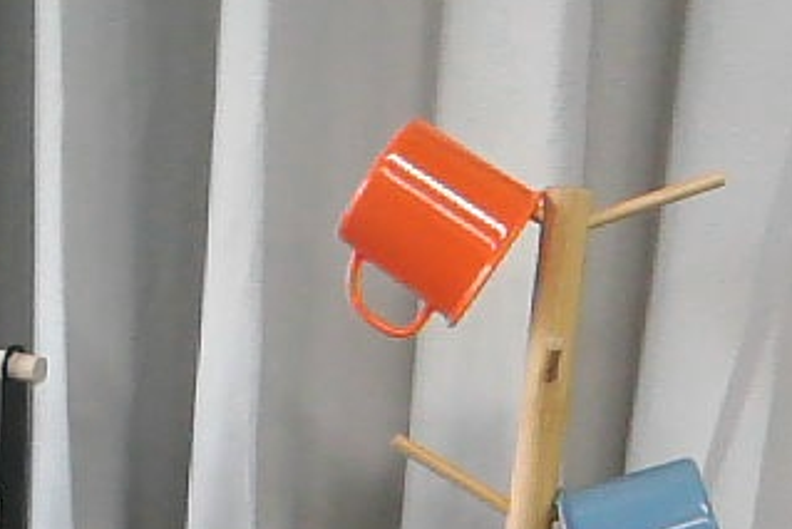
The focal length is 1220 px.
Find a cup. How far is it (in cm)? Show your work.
Pixel: (435, 217)
Edge pixels: (358, 195), (486, 280)
Size in pixels = sqrt((486 - 358)^2 + (280 - 195)^2) = 154 px
Real size ≈ 6.7 cm
Distance from the camera = focal length * real size / size in pixels = 1220 * 6.7 / 154 = 53.1 cm
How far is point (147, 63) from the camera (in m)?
0.732
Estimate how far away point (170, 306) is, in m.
0.769
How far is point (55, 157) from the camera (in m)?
0.714
